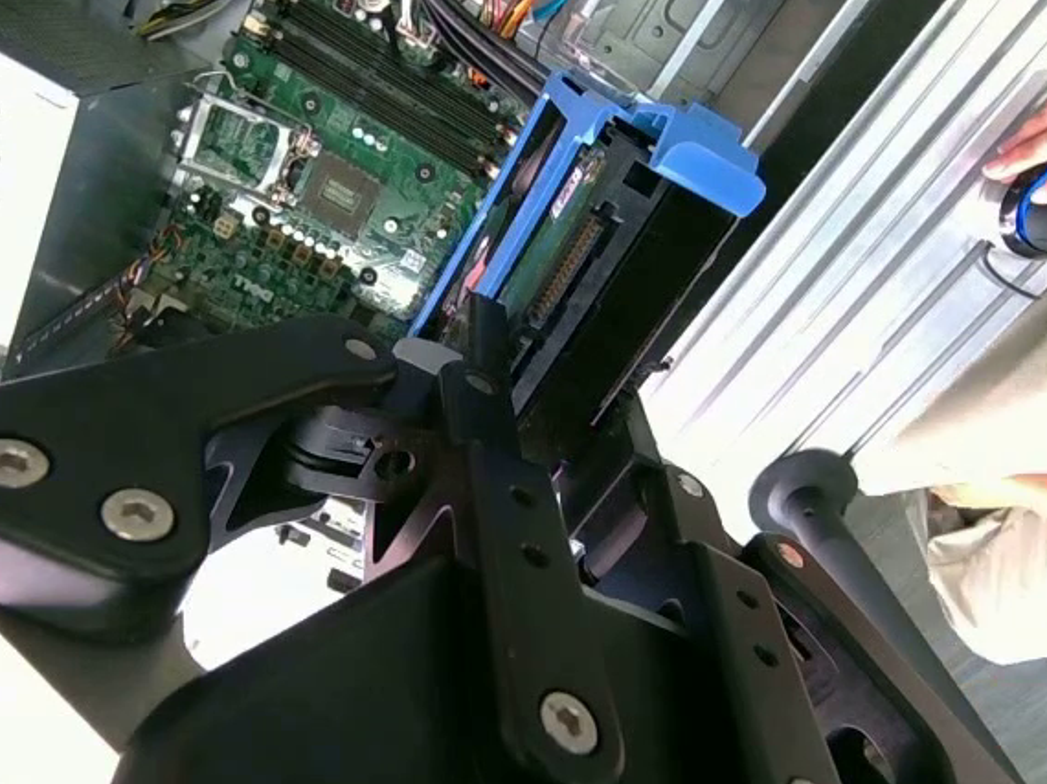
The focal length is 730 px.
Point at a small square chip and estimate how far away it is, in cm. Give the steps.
Pixel: (342, 193)
Opposite edges: (310, 180), (372, 211)
Span in the image = √((372 − 310)² + (211 − 180)²) = 69 px
Actual span ≈ 4.1 cm
Depth = focal length × actual span ÷ span in the image = 730 × 4.1 ÷ 69 = 43.4 cm
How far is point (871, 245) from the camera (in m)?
0.46
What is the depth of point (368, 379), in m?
0.11
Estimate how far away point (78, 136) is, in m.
0.30
